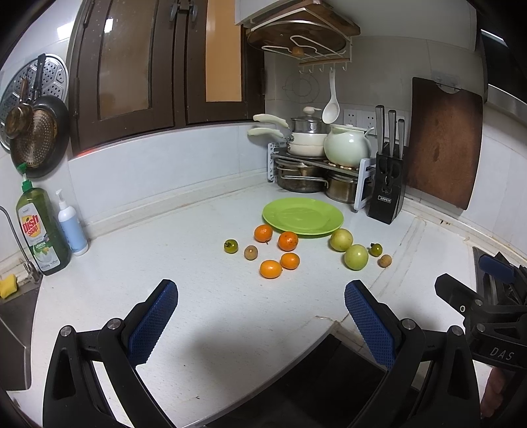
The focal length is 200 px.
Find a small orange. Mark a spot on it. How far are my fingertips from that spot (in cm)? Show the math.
Where the fingertips would meet: at (260, 276), depth ≈ 13.1 cm
Small orange: at (288, 241), depth ≈ 40.6 cm
Forward = object depth − fingertip depth = 40.6 − 13.1 = 27.5 cm
Right of the fingertips ≈ 5.5 cm
Down from the fingertips ≈ 0.2 cm
Straight-line distance = √(forward² + right² + down²) = √(27.5² + 5.5² + 0.2²) = 28.0 cm
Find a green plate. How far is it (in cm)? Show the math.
Position in the image: (302, 216)
Opposite edges: (262, 211), (343, 221)
Span in pixels = √((343 − 262)² + (221 − 211)²) = 82 px
Physical span ≈ 21.7 cm
Depth = focal length × physical span ÷ span in pixels = 200 × 21.7 ÷ 82 = 52.9 cm
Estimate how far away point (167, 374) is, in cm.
18.4
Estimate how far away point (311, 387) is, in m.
0.247
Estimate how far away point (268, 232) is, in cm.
43.9
